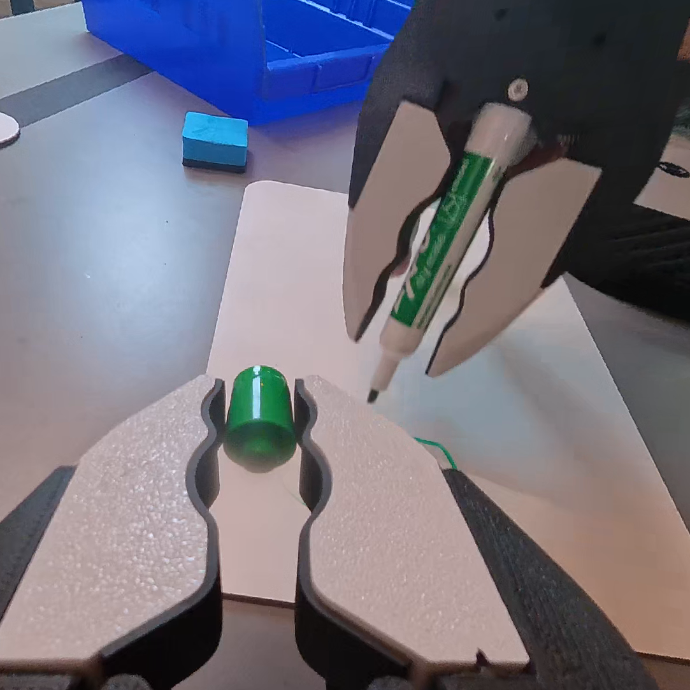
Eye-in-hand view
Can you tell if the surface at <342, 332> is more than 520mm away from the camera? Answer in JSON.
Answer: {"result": false}
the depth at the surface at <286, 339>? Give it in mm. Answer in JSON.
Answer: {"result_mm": 283}
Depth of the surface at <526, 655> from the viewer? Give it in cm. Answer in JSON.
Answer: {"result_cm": 6.4}
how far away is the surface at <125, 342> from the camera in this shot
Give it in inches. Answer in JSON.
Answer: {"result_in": 9.9}
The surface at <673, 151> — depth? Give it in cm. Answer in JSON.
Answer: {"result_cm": 67.9}
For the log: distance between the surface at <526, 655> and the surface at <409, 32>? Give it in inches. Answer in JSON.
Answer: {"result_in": 7.7}
